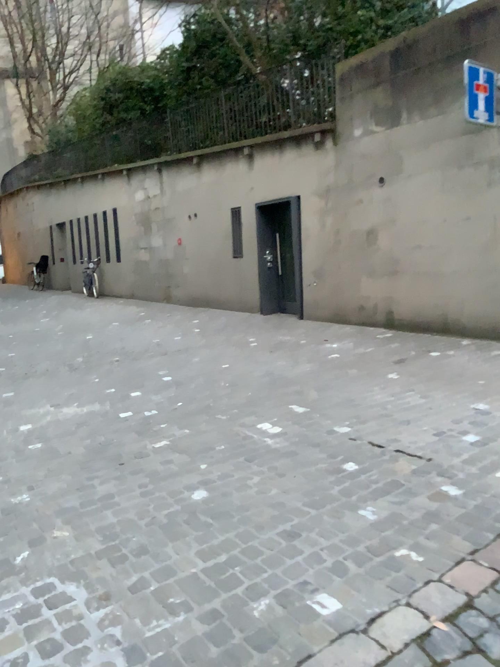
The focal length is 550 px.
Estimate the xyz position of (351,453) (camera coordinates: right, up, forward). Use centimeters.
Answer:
(60, -74, 321)

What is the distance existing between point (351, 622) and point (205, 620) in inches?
19.7

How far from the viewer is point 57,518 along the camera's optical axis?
9.05 ft

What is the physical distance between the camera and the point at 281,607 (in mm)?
1942

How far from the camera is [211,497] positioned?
2824 millimetres

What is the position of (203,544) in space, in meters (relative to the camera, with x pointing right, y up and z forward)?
(-0.20, -0.95, 2.38)

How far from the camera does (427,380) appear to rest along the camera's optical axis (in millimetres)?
4508

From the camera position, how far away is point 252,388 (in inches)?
188

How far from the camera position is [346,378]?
481cm

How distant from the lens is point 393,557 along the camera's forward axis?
2186 millimetres

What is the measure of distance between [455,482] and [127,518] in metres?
1.63

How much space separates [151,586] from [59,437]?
7.00 feet

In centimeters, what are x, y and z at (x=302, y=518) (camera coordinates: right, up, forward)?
(25, -89, 254)

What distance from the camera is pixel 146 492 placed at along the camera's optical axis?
295cm

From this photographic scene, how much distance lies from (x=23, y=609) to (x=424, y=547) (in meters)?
1.58

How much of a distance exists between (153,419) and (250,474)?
1.37 metres

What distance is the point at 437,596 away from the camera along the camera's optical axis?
194 centimetres
